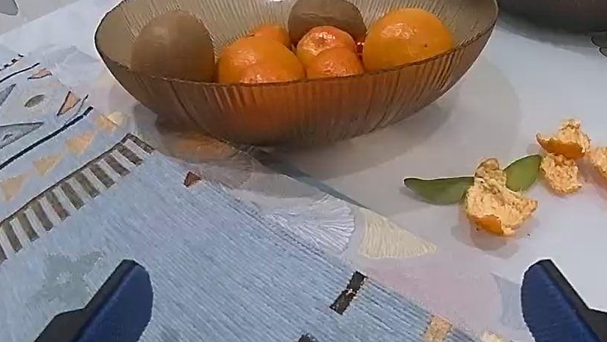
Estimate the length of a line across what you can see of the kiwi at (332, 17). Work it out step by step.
True size: about 5.7 cm
Opposite edges: (288, 19), (362, 17)
Size in the image = sqrt((362 - 288)^2 + (19 - 17)^2) = 74 px
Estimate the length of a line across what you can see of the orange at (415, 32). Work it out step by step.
True size: about 5.1 cm
Opposite edges: (363, 46), (444, 25)
Size in the image = sqrt((444 - 363)^2 + (46 - 25)^2) = 84 px
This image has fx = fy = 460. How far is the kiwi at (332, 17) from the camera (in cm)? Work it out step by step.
Depth = focal length * true size / size in the image = 460 * 5.7 / 74 = 35.4 cm
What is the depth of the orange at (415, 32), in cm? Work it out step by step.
Depth = focal length * true size / size in the image = 460 * 5.1 / 84 = 27.9 cm
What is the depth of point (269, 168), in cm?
25.2
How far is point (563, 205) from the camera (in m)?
0.229
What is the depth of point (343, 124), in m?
0.226
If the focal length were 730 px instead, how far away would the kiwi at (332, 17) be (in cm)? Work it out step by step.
Depth = focal length * true size / size in the image = 730 * 5.7 / 74 = 56.2 cm
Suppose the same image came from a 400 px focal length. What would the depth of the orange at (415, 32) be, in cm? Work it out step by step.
Depth = focal length * true size / size in the image = 400 * 5.1 / 84 = 24.3 cm
